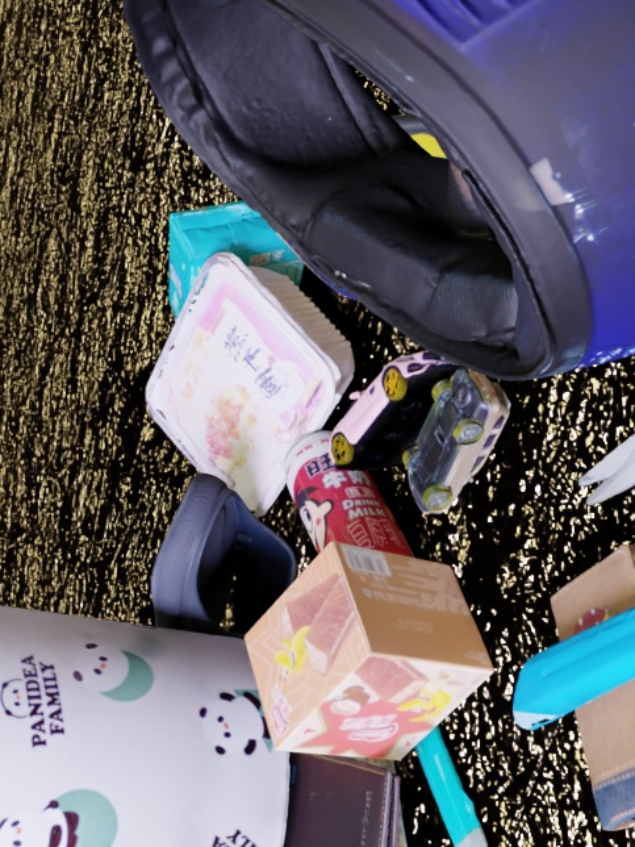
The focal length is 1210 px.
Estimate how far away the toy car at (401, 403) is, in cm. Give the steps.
Opposite edges: (423, 351), (352, 470)
Real span ~ 8.5 cm
Span in the image = sqrt((423 - 352)**2 + (470 - 351)**2) = 139 px
Distance = focal length * real span / span in the image = 1210 * 8.5 / 139 = 74.0 cm
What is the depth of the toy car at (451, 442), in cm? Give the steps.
Opposite edges: (485, 375), (420, 509)
Real span ~ 8.6 cm
Span in the image = sqrt((485 - 420)**2 + (509 - 375)**2) = 149 px
Distance = focal length * real span / span in the image = 1210 * 8.6 / 149 = 69.8 cm
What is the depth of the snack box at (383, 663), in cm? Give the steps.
Opposite edges: (247, 652), (488, 652)
Real span ~ 13.7 cm
Span in the image = 488 - 247 = 241 px
Distance = focal length * real span / span in the image = 1210 * 13.7 / 241 = 68.8 cm
